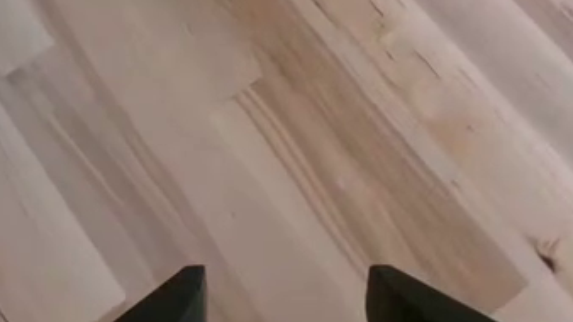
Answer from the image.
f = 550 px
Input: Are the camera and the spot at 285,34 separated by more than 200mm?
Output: Yes
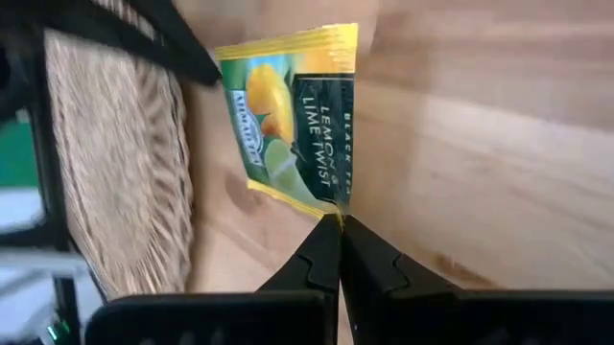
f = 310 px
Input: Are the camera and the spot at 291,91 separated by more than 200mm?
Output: No
